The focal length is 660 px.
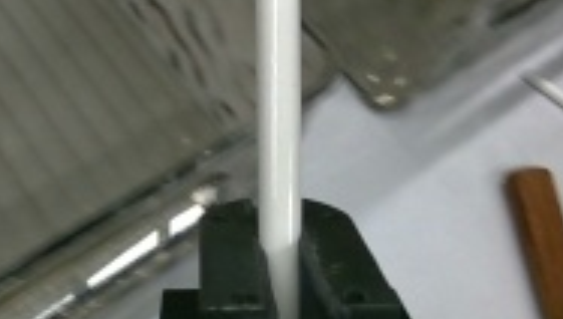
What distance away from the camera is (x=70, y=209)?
208 mm

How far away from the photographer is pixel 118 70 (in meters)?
0.235

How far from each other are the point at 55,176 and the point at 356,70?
11.4 cm

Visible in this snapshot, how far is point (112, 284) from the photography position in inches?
6.87

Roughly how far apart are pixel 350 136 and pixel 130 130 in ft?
0.261

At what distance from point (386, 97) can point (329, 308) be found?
17.3 centimetres

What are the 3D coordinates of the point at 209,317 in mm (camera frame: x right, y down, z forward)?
(-9, 19, 78)

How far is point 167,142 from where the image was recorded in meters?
0.226

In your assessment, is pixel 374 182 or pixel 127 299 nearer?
pixel 127 299

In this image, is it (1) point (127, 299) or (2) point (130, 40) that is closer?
(1) point (127, 299)

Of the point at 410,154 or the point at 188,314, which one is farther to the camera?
the point at 410,154

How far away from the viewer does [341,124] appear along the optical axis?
9.68 inches

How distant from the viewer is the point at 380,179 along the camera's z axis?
0.239m

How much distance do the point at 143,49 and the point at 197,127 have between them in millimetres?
38

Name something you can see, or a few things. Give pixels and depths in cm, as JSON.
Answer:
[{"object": "thin white chopstick", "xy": [275, 40], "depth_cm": 9.4}]

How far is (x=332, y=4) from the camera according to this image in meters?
0.238

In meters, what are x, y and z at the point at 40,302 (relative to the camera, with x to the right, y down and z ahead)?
(-0.057, 0.033, 0.146)

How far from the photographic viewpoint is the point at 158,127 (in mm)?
228
